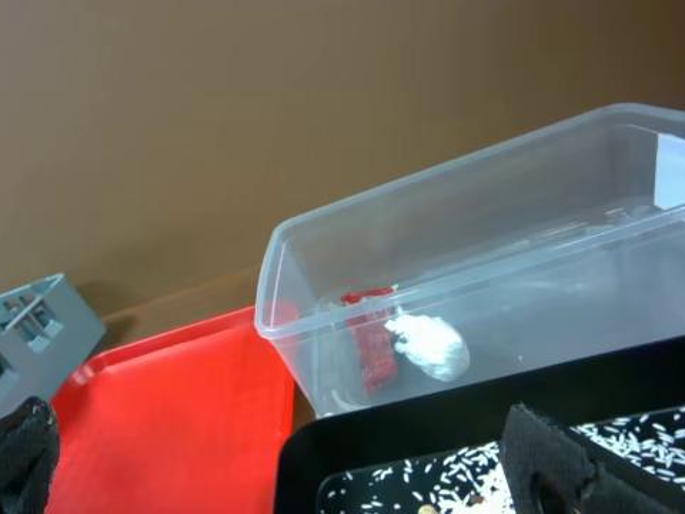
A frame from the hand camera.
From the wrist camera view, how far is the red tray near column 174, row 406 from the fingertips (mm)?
about 370 mm

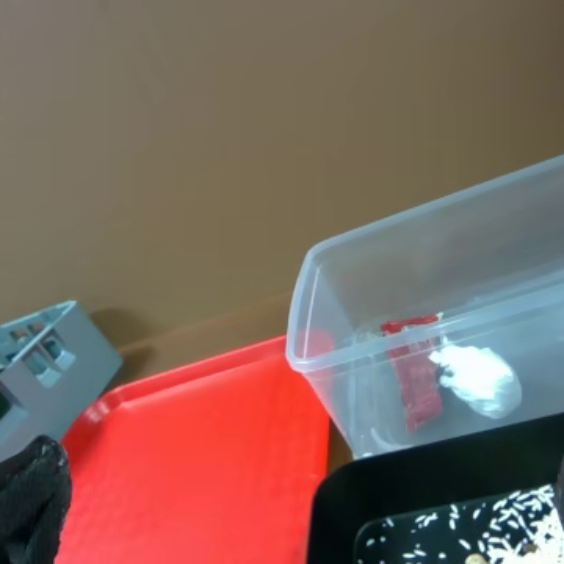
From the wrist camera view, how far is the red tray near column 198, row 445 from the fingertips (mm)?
about 370 mm

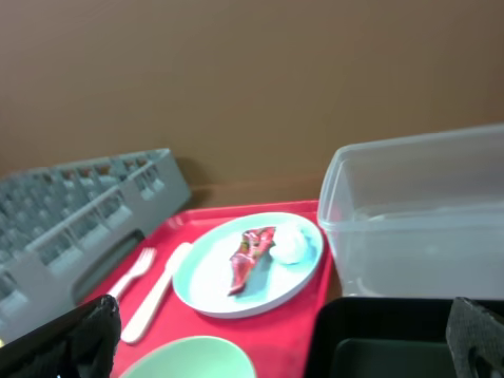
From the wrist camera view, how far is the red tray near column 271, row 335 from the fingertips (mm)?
about 250 mm

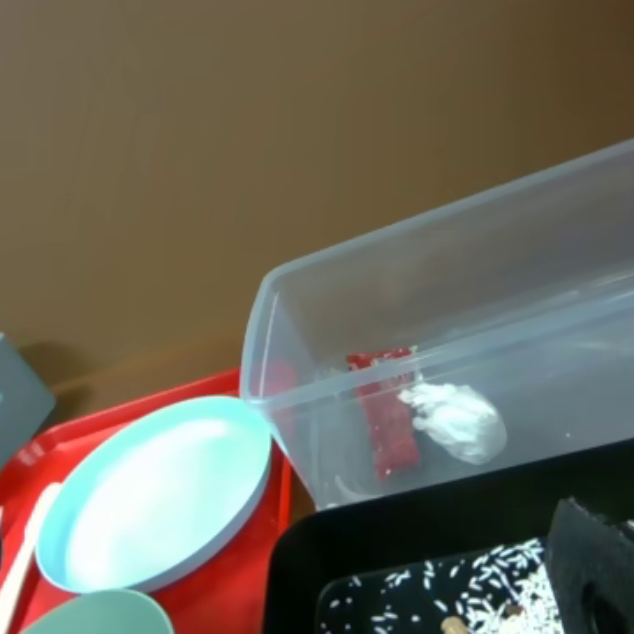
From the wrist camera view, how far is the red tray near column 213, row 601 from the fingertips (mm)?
about 261 mm

